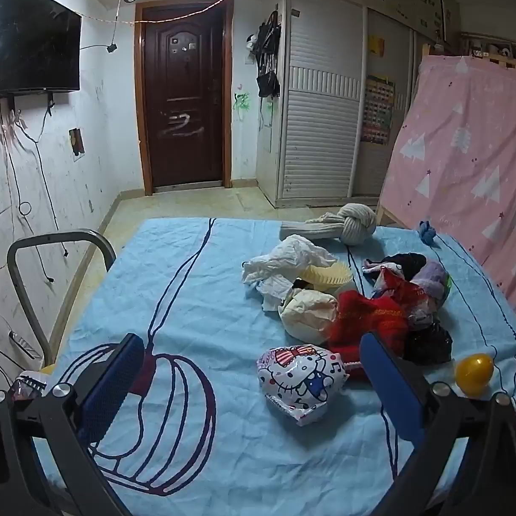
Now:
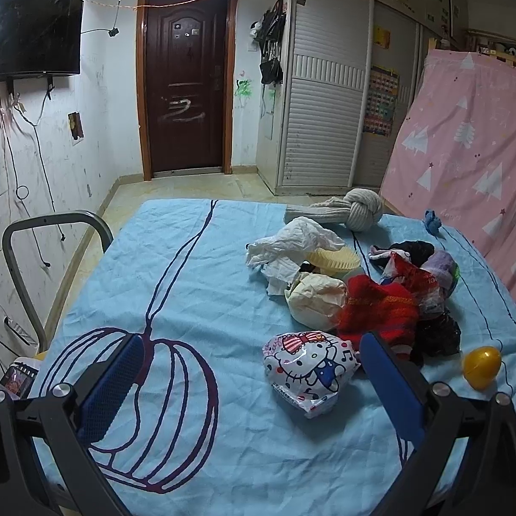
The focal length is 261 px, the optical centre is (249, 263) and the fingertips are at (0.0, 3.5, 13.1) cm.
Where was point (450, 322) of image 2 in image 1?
[441, 331]
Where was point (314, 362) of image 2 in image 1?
[303, 373]
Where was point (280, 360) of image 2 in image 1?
[272, 372]
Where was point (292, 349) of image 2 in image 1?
[284, 362]
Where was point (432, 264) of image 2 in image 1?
[423, 276]
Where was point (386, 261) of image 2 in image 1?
[377, 274]
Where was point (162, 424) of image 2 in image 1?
[164, 432]
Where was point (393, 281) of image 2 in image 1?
[383, 294]
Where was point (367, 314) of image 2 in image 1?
[357, 327]
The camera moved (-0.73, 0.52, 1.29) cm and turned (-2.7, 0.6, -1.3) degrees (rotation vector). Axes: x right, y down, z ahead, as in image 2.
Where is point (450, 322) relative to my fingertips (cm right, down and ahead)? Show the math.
Same point in image 1: (441, 331)
Lens distortion: too large to triangulate
Depth ~ 17.6 cm
Right of the camera ~ 17.8 cm
Down from the camera ~ 5.2 cm
From the fingertips = (right, down, depth) - fingertips = (17.8, 5.2, 17.6) - (0.0, 3.5, 13.1) = (17.8, 1.7, 4.5) cm
Is that point where the fingertips would close? no
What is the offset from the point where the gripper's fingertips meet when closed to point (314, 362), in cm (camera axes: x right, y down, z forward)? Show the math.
Same point in image 1: (303, 373)
Lens distortion: small
With the camera's turn undone = (303, 373) rotated by (2.7, -0.6, 1.3) degrees = (297, 360)
Disparity in x = 297 - 314 = -17 px
Pixels from centre = 297 - 249 = 48 px
Depth = (focal length * move right - pixels from centre * move ahead) / disparity = (261 * (-0.73) - 48 * 1.29) / (-17) = (-190.53 - 61.92) / (-17) = -252.45 / (-17) = 14.8 cm
Right of the camera ~ 4.0 cm
Down from the camera ~ 6.1 cm
From the fingertips = (right, down, depth) - fingertips = (4.0, 6.1, 14.8) - (0.0, 3.5, 13.1) = (4.0, 2.6, 1.7) cm
Is that point where the fingertips would close? no
